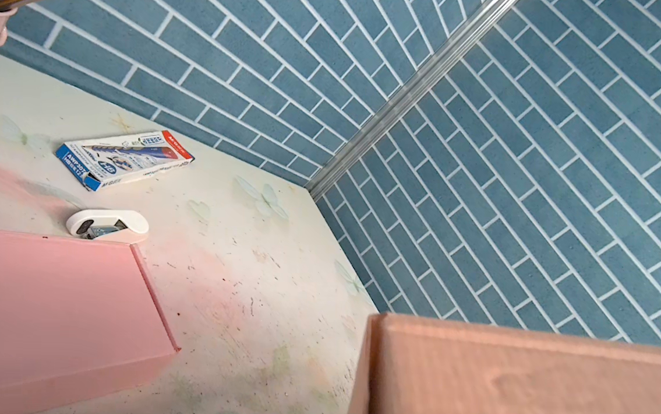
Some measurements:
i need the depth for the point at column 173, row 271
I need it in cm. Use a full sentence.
From the lens, the point at column 173, row 271 is about 42.5 centimeters away.
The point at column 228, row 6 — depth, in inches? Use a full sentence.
Seen from the camera, the point at column 228, row 6 lies at a depth of 23.1 inches.
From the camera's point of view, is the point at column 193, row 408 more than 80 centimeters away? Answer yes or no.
no
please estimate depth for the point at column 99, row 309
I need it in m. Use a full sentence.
The camera is separated from the point at column 99, row 309 by 0.279 meters.
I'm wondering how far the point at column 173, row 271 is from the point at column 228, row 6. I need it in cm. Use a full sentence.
Taking depth into account, the point at column 228, row 6 and the point at column 173, row 271 are 35.5 centimeters apart.
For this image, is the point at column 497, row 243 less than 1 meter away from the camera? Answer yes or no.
yes
